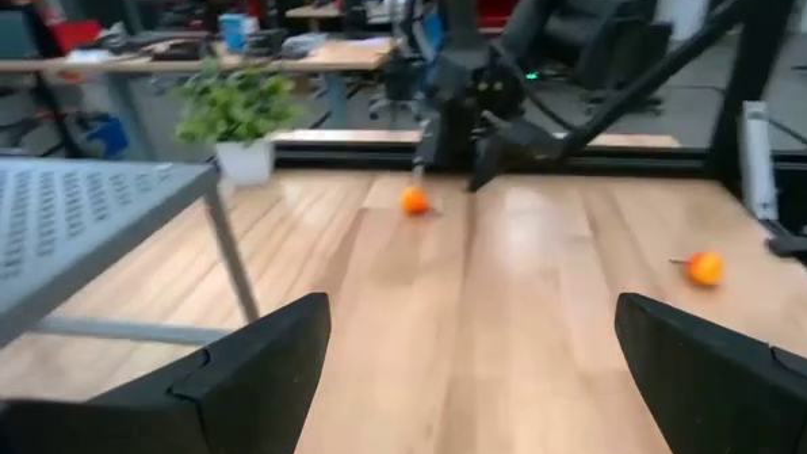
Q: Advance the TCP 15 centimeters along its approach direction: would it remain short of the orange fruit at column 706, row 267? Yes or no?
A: Yes
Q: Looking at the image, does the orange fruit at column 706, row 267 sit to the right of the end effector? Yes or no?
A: Yes
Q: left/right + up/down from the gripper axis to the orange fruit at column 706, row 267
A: 23.5 centimeters to the right, then 10.4 centimeters down
